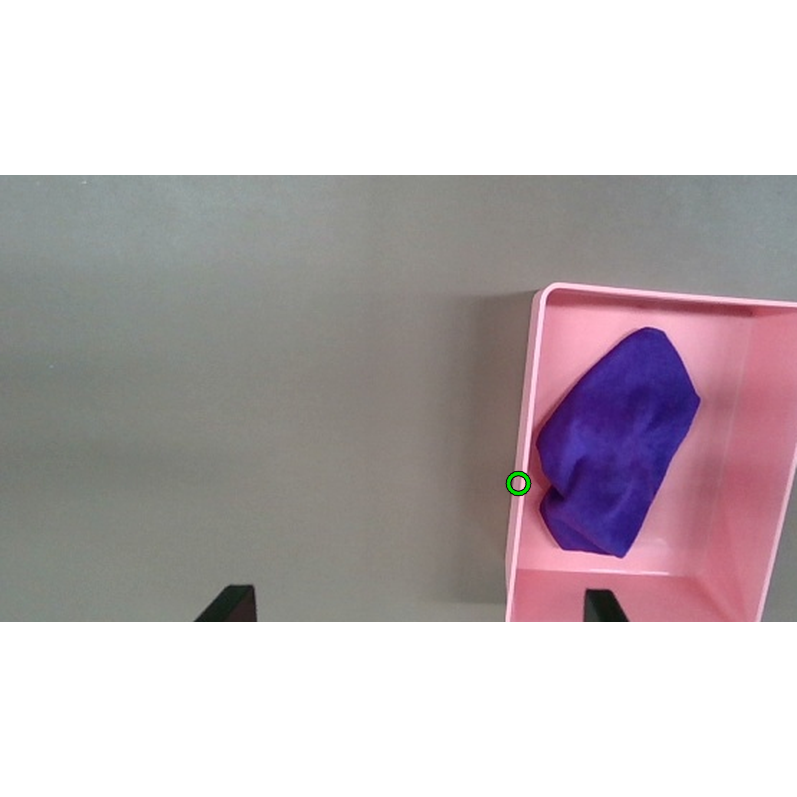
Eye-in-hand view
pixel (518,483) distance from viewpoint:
510 mm
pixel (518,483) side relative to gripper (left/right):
right
